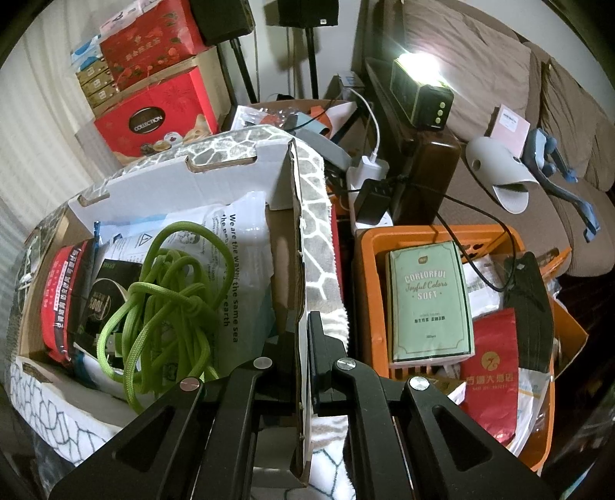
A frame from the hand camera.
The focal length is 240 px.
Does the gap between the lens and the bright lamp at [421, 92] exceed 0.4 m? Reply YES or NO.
NO
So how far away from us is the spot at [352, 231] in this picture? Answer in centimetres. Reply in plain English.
The camera is separated from the spot at [352, 231] by 39.5 cm.
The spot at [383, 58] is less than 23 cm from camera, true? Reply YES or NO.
NO
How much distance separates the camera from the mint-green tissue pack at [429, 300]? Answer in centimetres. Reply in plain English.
From the lens, the mint-green tissue pack at [429, 300] is about 20.6 cm away.
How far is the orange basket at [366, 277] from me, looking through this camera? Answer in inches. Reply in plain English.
Looking through the camera, the orange basket at [366, 277] is about 9.1 in away.
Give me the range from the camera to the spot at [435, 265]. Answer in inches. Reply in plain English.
The camera is separated from the spot at [435, 265] by 8.7 in.
